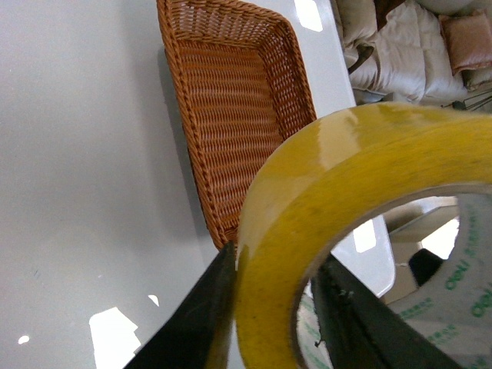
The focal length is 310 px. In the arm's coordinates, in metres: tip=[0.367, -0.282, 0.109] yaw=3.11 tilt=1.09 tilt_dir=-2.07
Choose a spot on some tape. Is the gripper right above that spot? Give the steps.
Tape: pixel (323, 230)
Where the gripper would land: (62, 290)
Error right in the image ≈ -0.014 m, ignoring height (the point only appears right of the landing spot because of the viewpoint)
Error up in the image ≈ 0.000 m
Image right, in the arm's axes = (cos(yaw), sin(yaw)) = (cos(3.11), sin(3.11)) = (-1.000, 0.032)
Image up, in the arm's axes = (-sin(yaw), cos(yaw)) = (-0.032, -1.000)
Move = error right × image right + error up × image up = -0.014 × (-1.000, 0.032) + 0.000 × (-0.032, -1.000) = (0.014, 0.000) m
Goal = tip + move = (0.367, -0.282) + (0.014, 0.000) = (0.381, -0.282) m
Distance to move = √(0.014² + 0.000²) = 0.014 m
Lined up (within 0.02 m)? 0.014 < 0.02, so yes
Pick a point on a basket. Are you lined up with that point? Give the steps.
Basket: pixel (239, 107)
Where the gripper would land: (62, 290)
Error right in the image ≈ 0.172 m
Error up in the image ≈ 0.275 m
Image right, in the arm's axes = (cos(yaw), sin(yaw)) = (cos(3.11), sin(3.11)) = (-1.000, 0.032)
Image up, in the arm's axes = (-sin(yaw), cos(yaw)) = (-0.032, -1.000)
Move = error right × image right + error up × image up = 0.172 × (-1.000, 0.032) + 0.275 × (-0.032, -1.000) = (-0.181, -0.269) m
Goal = tip + move = (0.367, -0.282) + (-0.181, -0.269) = (0.186, -0.551) m
Distance to move = √((-0.181)² + (-0.269)²) = 0.324 m
Lined up (within 0.02 m)? 0.324 ≥ 0.02, so no
